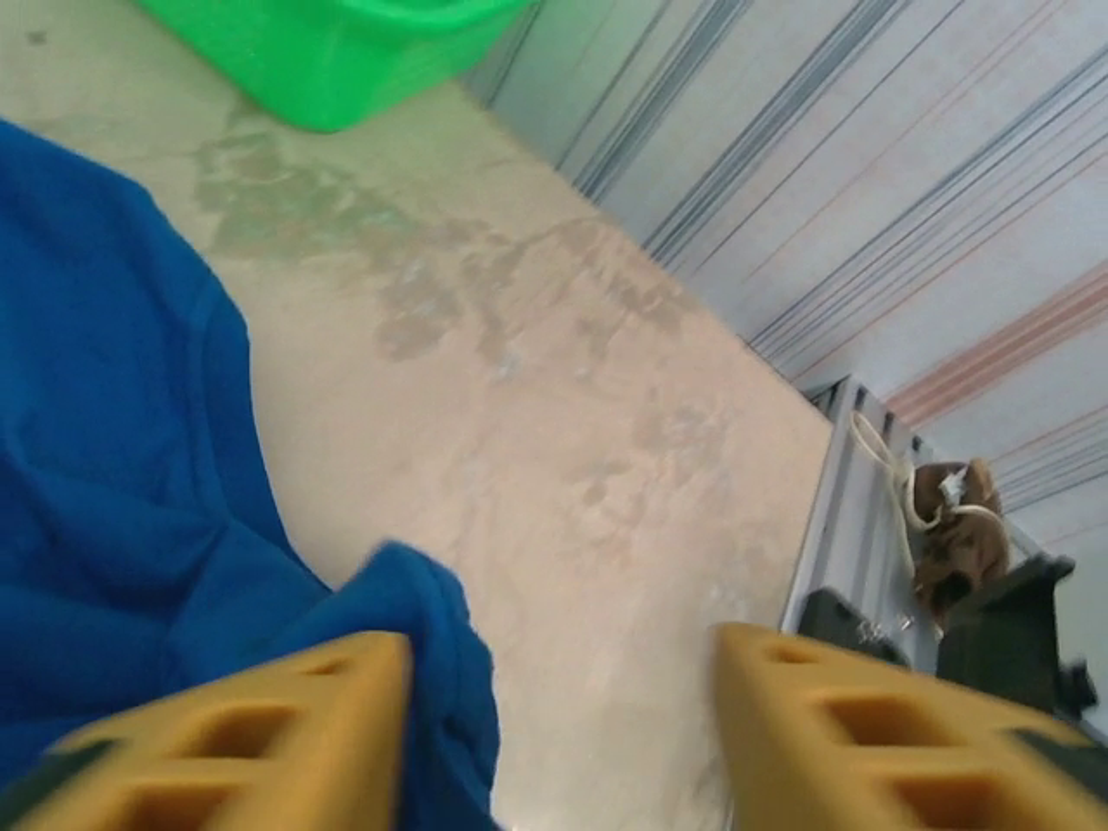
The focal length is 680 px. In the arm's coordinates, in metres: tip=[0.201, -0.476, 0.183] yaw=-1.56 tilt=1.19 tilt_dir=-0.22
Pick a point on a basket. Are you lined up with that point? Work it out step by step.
Basket: at (331, 42)
Where the gripper would land if lowered straight down: (283, 809)
Error right in the image ~ -0.069 m, after correcting for the viewing angle (in raw pixels, the point is right of the landing spot)
Error up in the image ~ 0.280 m
Image right, in the arm's axes = (cos(yaw), sin(yaw)) = (cos(-1.56), sin(-1.56)) = (0.011, -1.000)
Image up, in the arm's axes = (-sin(yaw), cos(yaw)) = (1.000, 0.011)
Move = error right * image right + error up * image up = -0.069 * (0.011, -1.000) + 0.280 * (1.000, 0.011) = (0.279, 0.072) m
New position = tip + move = (0.201, -0.476) + (0.279, 0.072) = (0.480, -0.404) m
Length of the move = sqrt(0.279**2 + 0.072**2) = 0.288 m
Lined up (within 0.02 m)? 0.288 >= 0.02, so no
